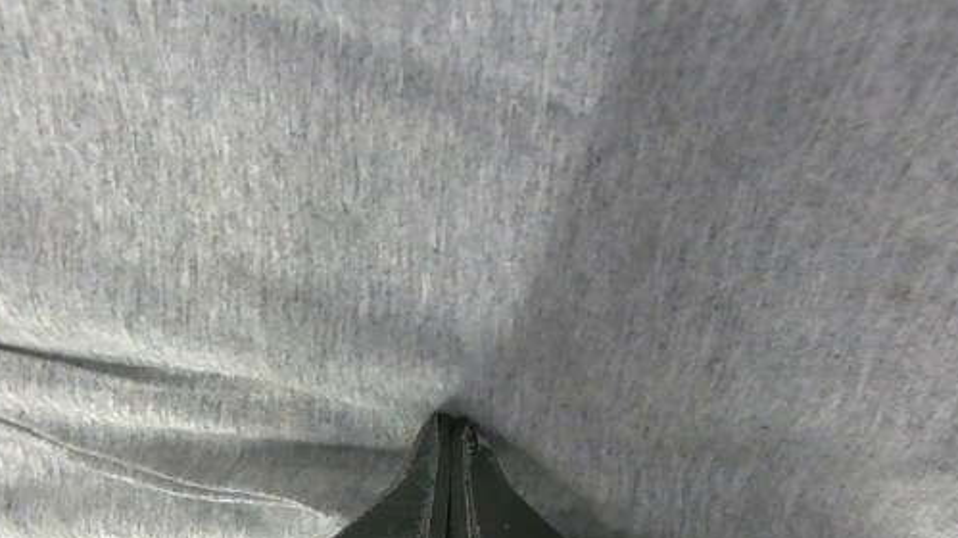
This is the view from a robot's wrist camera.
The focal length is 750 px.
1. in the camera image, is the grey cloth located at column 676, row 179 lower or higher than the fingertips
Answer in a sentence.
In the camera image, the grey cloth located at column 676, row 179 appears higher than the fingertips.
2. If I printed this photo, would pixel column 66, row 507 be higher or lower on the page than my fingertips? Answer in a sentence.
In the photo, pixel column 66, row 507 appears lower than the fingertips.
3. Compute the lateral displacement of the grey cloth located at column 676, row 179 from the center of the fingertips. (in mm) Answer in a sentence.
Centering the tool tip on the grey cloth located at column 676, row 179 calls for a sideways translation of 36 mm right.
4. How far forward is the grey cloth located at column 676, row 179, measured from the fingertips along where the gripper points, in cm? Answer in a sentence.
For the fingertips to be even with the grey cloth located at column 676, row 179, the arm must advance 1.3 cm.
